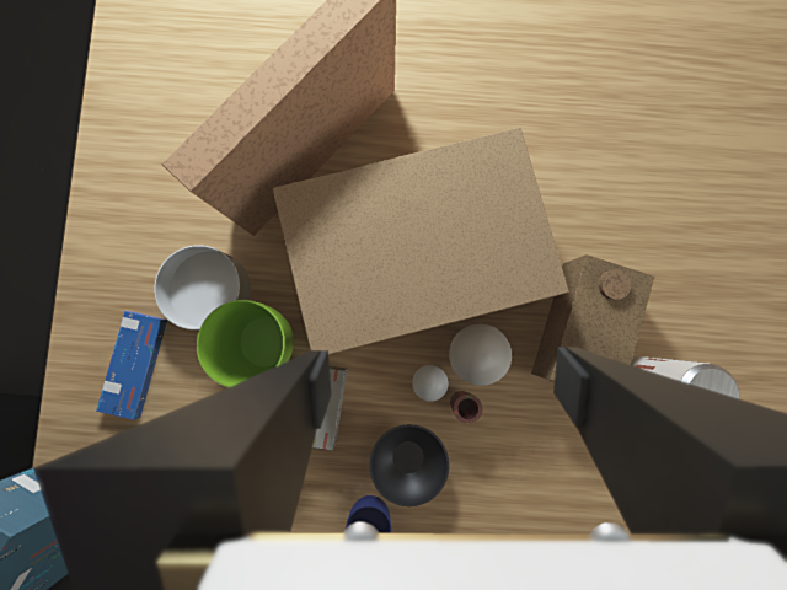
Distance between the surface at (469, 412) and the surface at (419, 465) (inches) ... 3.3
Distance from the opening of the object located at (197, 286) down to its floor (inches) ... 1.2
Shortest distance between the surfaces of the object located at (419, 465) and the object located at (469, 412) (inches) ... 1.1
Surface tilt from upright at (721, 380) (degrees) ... 89
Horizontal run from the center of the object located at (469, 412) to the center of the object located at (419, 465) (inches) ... 3.4
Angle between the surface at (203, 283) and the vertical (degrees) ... 90
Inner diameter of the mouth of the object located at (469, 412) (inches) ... 0.9
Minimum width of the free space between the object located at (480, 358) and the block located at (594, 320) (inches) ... 1.5
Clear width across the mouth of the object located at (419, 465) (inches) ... 3.2
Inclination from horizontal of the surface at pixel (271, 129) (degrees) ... 90
